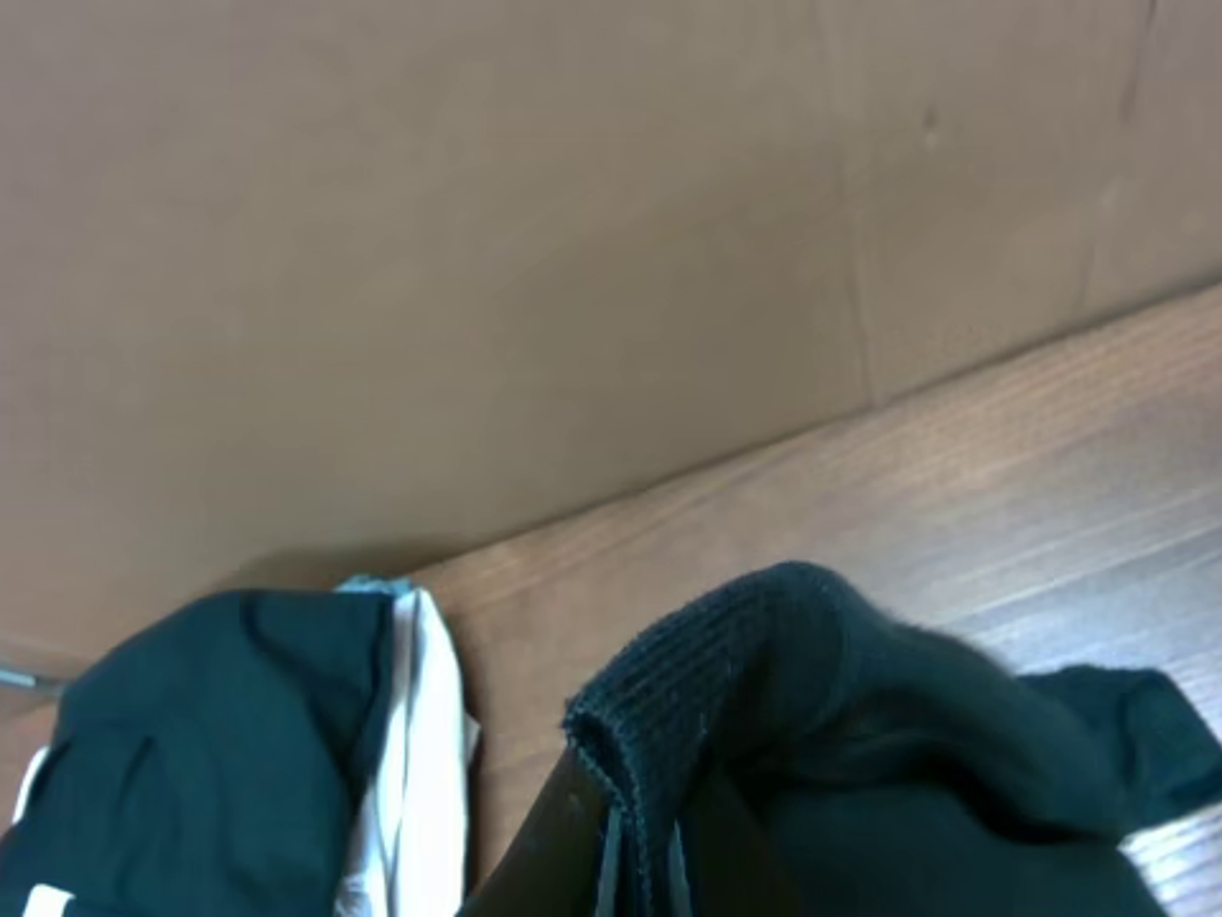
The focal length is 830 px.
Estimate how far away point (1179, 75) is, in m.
0.385
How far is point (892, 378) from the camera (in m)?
0.560
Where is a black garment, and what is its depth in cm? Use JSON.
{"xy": [197, 793], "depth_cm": 42.3}
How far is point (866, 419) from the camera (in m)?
0.584
